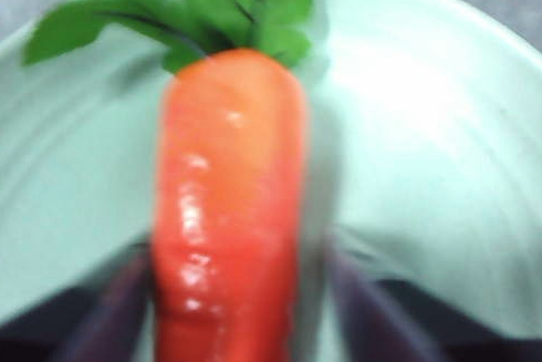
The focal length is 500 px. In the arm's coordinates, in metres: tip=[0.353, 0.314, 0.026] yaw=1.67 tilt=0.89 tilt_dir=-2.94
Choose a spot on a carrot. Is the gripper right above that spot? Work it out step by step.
Carrot: pixel (232, 123)
Spot straight below the gripper: (242, 240)
Gap right in the picture ≈ 0.001 m
Gap up in the picture ≈ 0.018 m
Picture right, in the arm's axes = (cos(yaw), sin(yaw)) = (cos(1.67), sin(1.67)) = (-0.099, 0.995)
Picture up, in the arm's axes = (-sin(yaw), cos(yaw)) = (-0.995, -0.099)
Move = gap right × picture right + gap up × picture up = 0.001 × (-0.099, 0.995) + 0.018 × (-0.995, -0.099) = (-0.018, -0.001) m
Goal = tip + move = (0.353, 0.314) + (-0.018, -0.001) = (0.335, 0.313) m
Length of the move = √((-0.018)² + (-0.001)²) = 0.018 m
Lined up (within 0.02 m)? 0.018 < 0.02, so yes
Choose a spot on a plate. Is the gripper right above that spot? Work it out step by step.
Plate: pixel (449, 159)
Spot straight below the gripper: (242, 240)
Gap right in the picture ≈ 0.058 m
Gap up in the picture ≈ 0.023 m
Picture right, in the arm's axes = (cos(yaw), sin(yaw)) = (cos(1.67), sin(1.67)) = (-0.099, 0.995)
Picture up, in the arm's axes = (-sin(yaw), cos(yaw)) = (-0.995, -0.099)
Move = gap right × picture right + gap up × picture up = 0.058 × (-0.099, 0.995) + 0.023 × (-0.995, -0.099) = (-0.029, 0.055) m
Goal = tip + move = (0.353, 0.314) + (-0.029, 0.055) = (0.324, 0.369) m
Length of the move = √((-0.029)² + 0.055²) = 0.062 m
Lined up (within 0.02 m)? 0.062 ≥ 0.02, so no
